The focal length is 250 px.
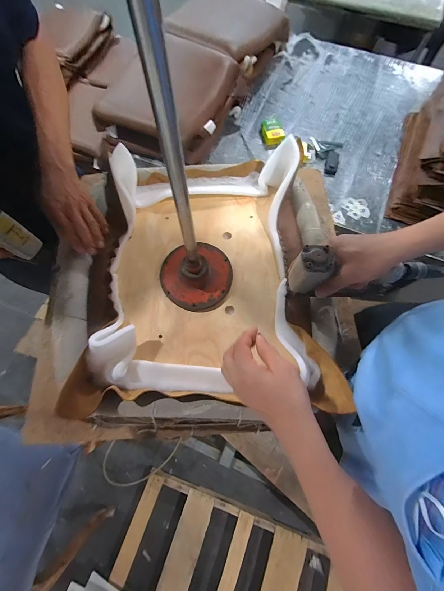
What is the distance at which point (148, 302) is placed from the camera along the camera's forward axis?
1.682ft

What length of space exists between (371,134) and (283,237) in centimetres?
98.9

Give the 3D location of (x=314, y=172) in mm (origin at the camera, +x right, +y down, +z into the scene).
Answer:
(250, -333, 693)

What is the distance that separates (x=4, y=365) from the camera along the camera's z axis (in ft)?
5.021

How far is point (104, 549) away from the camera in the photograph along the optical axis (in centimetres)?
120.0

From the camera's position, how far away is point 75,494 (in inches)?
49.05

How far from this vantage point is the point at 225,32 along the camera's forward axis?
1296 mm

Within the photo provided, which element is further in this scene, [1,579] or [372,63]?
[372,63]

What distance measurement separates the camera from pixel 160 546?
127.6cm

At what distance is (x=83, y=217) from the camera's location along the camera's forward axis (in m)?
0.492

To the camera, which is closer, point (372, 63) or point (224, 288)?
point (224, 288)

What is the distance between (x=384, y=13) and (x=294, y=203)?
2299 millimetres

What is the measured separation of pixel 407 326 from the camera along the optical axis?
333 mm

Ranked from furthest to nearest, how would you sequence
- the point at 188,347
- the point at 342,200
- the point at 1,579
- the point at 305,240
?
the point at 342,200, the point at 1,579, the point at 305,240, the point at 188,347

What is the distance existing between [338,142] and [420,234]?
98.3 cm

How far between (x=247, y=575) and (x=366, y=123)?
2.164 meters

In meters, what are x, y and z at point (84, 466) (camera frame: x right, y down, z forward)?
(-0.735, 0.916, 1.342)

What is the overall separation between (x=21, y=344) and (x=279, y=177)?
1.647m

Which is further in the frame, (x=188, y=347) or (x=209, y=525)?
(x=209, y=525)

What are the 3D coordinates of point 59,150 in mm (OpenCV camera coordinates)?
(-312, -279, 489)

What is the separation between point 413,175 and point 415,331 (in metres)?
0.888

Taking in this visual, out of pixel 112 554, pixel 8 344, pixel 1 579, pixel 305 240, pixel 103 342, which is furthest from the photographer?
pixel 8 344

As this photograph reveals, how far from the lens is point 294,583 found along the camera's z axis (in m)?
1.229
